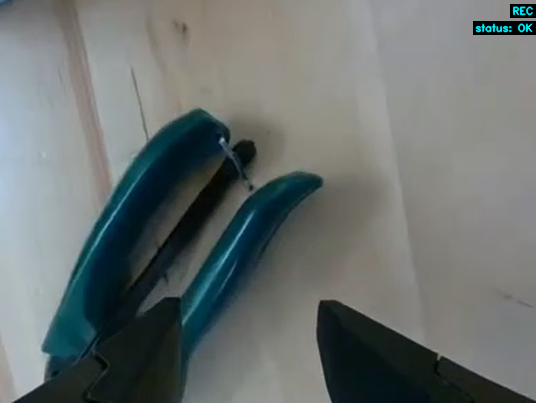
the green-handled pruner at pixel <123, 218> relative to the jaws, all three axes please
1.5 inches to the left, 0.7 inches up, 1.5 inches forward
